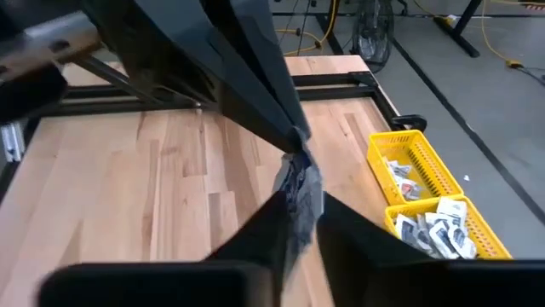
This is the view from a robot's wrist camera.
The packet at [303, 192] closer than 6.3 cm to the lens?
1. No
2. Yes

1

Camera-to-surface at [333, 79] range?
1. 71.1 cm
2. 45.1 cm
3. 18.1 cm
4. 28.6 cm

1

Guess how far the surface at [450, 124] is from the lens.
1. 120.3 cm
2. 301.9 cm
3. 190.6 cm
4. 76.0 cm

3

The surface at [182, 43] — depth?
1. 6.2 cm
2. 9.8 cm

2

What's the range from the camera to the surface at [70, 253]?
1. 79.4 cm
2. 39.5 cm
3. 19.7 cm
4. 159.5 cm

2

